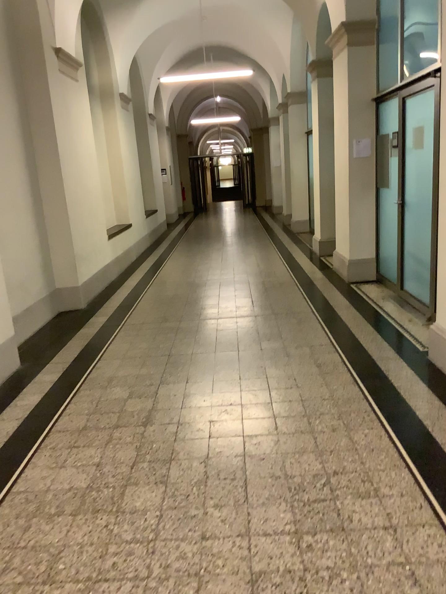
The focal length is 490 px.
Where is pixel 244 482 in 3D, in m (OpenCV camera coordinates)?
(0.11, 0.95, 2.45)

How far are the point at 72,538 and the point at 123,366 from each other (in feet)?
6.50

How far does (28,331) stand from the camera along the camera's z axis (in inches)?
182

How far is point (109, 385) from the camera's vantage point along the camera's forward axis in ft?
12.2

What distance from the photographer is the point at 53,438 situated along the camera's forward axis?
301cm

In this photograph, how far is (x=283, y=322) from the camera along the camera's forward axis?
4875 mm

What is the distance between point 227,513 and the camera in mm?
2240

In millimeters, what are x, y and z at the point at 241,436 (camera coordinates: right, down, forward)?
(114, 852, 2885)

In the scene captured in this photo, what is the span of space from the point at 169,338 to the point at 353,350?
1.69 metres

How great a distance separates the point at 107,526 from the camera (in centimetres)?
221

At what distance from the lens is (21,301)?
4.86 m

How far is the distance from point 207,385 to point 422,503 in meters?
1.75

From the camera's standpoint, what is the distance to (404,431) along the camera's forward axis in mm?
2779

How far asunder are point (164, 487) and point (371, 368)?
189 centimetres

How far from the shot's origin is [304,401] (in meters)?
3.25

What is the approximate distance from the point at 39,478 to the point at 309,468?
1417 millimetres

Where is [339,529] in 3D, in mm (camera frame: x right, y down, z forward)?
(496, 1012, 2094)

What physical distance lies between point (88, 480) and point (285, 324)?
2676 millimetres
